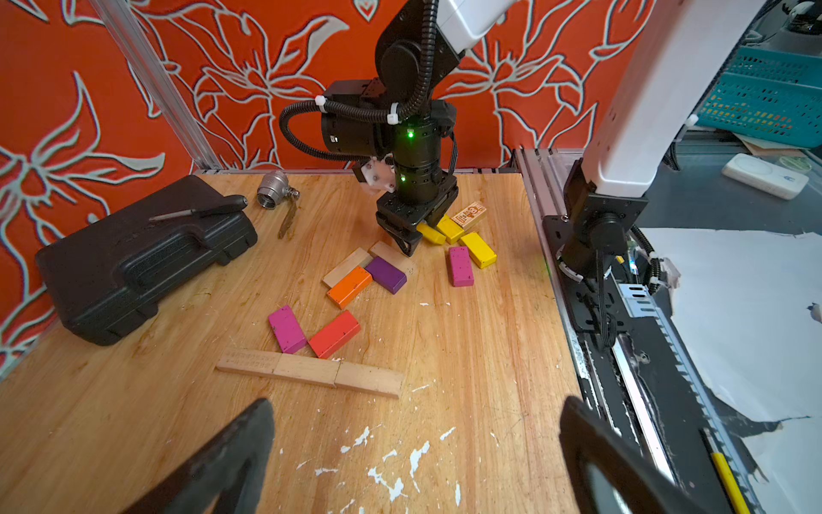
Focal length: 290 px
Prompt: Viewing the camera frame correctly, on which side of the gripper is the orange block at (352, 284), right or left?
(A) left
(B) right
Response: A

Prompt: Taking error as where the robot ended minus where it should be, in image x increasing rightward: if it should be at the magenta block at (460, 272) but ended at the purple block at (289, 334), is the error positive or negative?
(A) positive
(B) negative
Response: B

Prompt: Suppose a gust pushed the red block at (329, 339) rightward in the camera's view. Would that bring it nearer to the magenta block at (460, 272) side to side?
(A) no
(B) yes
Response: B

